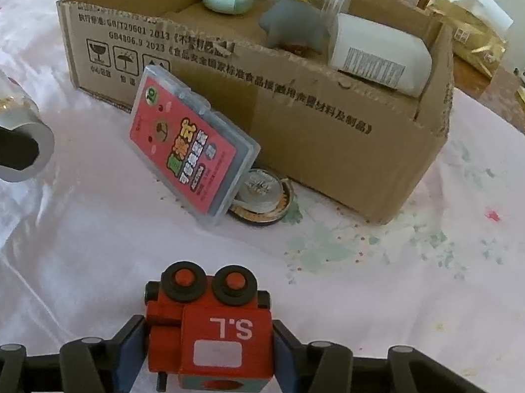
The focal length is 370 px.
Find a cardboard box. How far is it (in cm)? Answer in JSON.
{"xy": [354, 140], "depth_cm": 17.3}
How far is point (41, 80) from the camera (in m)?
0.262
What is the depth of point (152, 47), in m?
0.192
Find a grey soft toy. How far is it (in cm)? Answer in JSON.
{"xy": [293, 23], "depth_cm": 26.0}
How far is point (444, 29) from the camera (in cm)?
26.1
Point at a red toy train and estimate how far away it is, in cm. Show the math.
Pixel: (210, 326)
Edge pixels: (209, 276), (209, 389)
Span in the image = 389 - 276 = 113 px
Real span ≈ 4.3 cm
Distance = focal length * real span / span in the image = 370 * 4.3 / 113 = 14.1 cm
